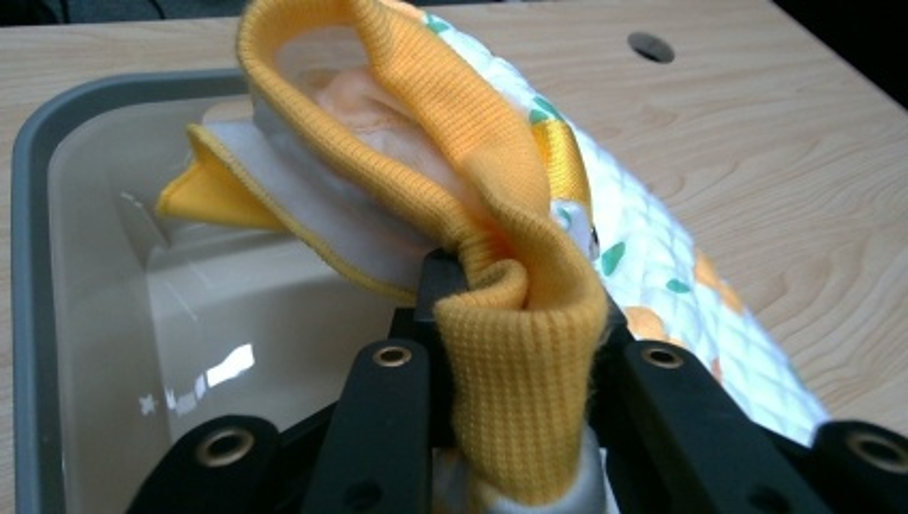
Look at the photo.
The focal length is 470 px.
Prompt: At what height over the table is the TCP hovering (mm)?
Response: 127 millimeters

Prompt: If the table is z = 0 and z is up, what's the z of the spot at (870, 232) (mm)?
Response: 0 millimeters

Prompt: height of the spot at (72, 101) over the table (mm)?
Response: 86 millimeters

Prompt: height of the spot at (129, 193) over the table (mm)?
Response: 42 millimeters

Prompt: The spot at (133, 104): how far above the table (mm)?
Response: 79 millimeters

